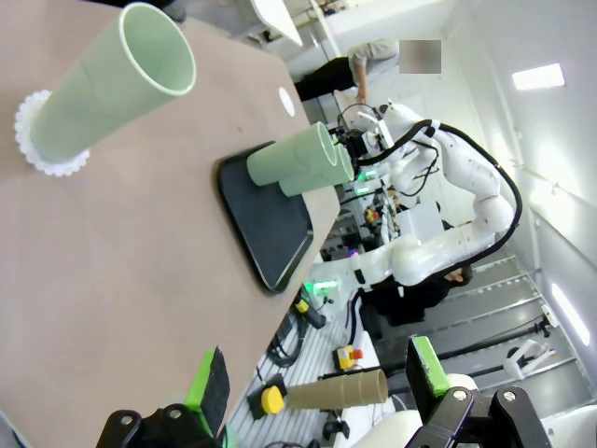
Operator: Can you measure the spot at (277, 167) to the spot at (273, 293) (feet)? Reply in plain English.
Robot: Around 0.8 ft, point to point.
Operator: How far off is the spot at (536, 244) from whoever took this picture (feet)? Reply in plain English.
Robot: It's 12.1 ft away.
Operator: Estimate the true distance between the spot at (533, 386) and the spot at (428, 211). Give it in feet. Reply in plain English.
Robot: It's about 6.7 ft.
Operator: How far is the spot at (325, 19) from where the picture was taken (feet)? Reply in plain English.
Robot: I'd say 10.8 ft.
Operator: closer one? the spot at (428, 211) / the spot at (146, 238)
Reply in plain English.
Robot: The spot at (146, 238) is closest.
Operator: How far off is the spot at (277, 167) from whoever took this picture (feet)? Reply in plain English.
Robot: The spot at (277, 167) sits about 2.1 ft away.
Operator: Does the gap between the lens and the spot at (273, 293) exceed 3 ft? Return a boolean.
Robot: False
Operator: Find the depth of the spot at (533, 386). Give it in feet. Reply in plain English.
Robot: 8.1 ft from the camera.
